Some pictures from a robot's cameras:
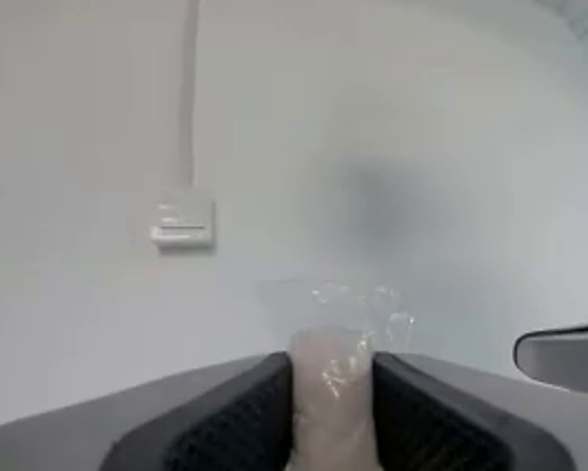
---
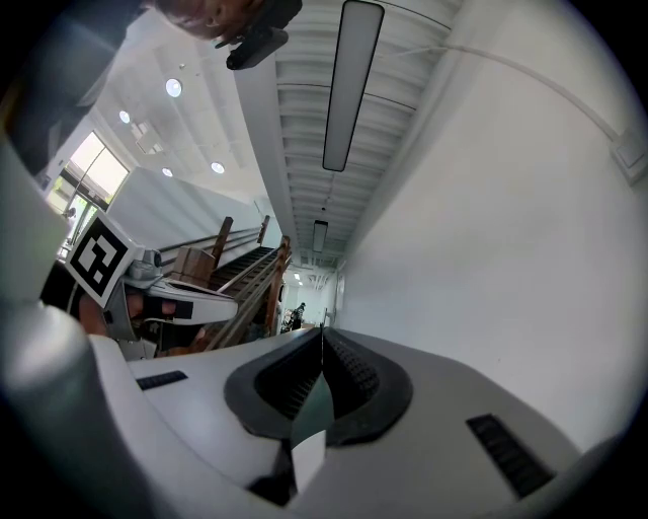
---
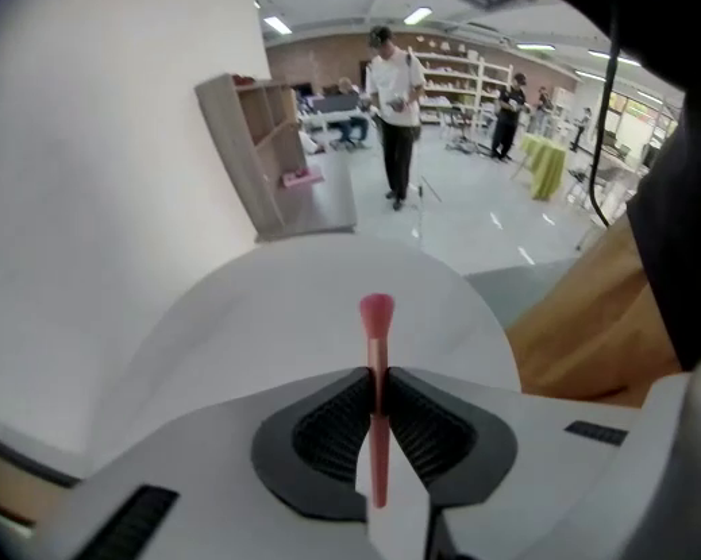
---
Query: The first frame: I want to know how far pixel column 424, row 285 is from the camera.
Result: 58.7 centimeters
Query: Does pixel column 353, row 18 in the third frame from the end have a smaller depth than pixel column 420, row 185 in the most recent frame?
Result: Yes
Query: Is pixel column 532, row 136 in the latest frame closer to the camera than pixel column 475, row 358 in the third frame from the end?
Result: No
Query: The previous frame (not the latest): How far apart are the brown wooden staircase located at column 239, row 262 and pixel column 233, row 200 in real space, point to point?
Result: 148.1 centimeters
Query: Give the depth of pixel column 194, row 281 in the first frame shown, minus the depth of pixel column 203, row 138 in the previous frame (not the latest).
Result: -117.6 centimeters
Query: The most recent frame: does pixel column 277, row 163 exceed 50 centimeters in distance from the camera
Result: Yes
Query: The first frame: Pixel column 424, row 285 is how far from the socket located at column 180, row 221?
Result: 43.2 centimeters
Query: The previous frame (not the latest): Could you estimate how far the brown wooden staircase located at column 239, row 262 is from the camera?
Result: 346.7 centimeters
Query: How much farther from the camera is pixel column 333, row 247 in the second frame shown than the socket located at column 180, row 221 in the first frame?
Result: 293.4 centimeters
